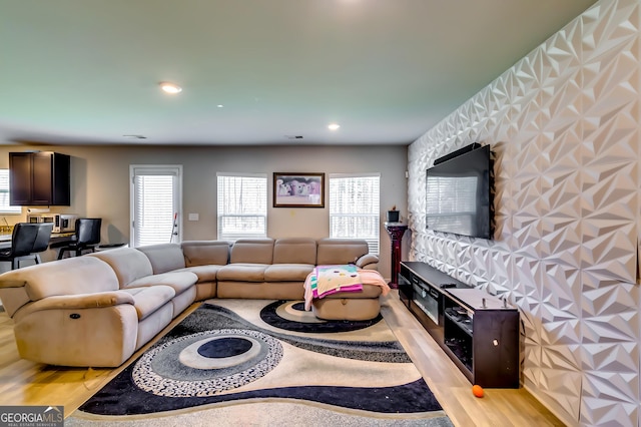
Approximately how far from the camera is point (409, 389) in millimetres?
2037

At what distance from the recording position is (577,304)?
1.65 meters

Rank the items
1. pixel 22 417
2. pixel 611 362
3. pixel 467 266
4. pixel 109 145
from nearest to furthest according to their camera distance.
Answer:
pixel 611 362 < pixel 22 417 < pixel 467 266 < pixel 109 145

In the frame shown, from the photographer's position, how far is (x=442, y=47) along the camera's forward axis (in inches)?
79.3

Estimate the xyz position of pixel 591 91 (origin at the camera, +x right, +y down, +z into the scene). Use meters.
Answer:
(1.55, -0.70, 1.60)

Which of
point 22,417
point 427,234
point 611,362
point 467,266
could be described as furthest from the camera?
point 427,234

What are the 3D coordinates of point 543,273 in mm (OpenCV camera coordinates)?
(1522, 407, 1904)

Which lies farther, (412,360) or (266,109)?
(266,109)

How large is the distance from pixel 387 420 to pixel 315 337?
1246 mm

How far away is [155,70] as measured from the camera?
2.35m

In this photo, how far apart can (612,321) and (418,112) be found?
259 cm

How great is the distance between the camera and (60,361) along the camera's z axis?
229cm

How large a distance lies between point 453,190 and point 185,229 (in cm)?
451

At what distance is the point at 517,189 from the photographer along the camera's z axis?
2.18 m

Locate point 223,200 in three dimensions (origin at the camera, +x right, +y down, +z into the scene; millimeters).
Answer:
(-1790, -232, 5164)

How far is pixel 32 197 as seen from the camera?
4727 mm

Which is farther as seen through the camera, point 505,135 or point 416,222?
point 416,222

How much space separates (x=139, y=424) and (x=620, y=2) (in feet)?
11.7

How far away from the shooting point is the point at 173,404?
1.86 metres

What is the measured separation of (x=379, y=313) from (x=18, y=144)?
6.76 m

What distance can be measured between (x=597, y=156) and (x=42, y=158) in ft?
23.2

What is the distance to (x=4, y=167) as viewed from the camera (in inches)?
196

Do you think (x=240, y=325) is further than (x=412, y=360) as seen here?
Yes
